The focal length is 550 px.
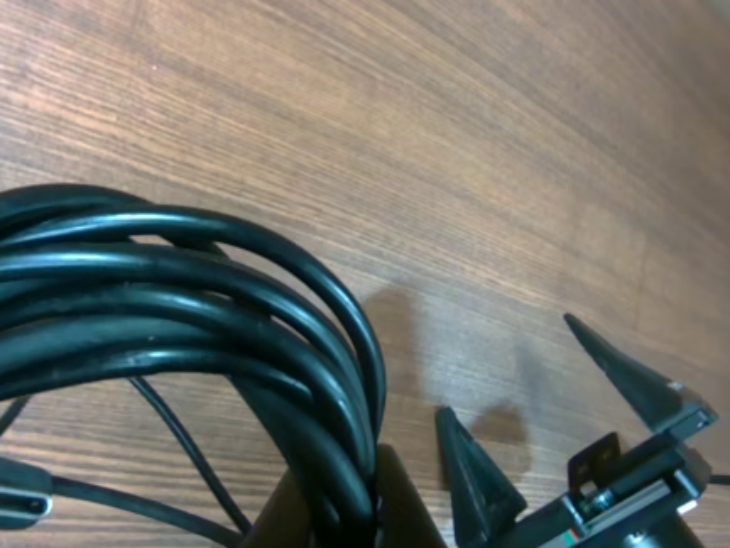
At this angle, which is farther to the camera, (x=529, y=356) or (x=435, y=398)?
(x=529, y=356)

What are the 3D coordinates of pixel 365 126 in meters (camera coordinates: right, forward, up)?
(0.000, 0.325, 0.087)

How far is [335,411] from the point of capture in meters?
0.087

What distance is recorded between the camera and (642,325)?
48.5cm

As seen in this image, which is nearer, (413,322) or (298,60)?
(298,60)

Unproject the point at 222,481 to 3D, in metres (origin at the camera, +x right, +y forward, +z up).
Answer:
(-0.069, 0.261, -0.100)

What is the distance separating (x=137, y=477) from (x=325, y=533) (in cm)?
18.8

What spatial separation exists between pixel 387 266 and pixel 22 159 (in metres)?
0.192

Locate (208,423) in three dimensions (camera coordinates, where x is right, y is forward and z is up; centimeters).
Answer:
(-7.5, 26.0, -7.2)

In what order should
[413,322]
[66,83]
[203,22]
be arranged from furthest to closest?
[413,322]
[203,22]
[66,83]

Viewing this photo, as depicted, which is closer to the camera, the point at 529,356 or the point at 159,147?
the point at 159,147

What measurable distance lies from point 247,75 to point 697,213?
48.0 cm

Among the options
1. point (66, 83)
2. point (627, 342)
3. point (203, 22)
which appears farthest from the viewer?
point (627, 342)

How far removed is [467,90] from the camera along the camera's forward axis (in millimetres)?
376

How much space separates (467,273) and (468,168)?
0.233 ft

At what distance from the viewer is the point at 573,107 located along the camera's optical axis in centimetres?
44.6

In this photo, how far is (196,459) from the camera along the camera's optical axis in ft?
0.836

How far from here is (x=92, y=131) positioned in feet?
0.781

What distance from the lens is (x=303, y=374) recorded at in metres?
0.085

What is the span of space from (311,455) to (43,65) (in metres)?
0.227

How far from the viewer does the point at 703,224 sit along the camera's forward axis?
56.1 cm

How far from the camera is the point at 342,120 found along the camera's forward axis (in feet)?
1.034

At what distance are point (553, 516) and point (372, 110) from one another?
0.241 m
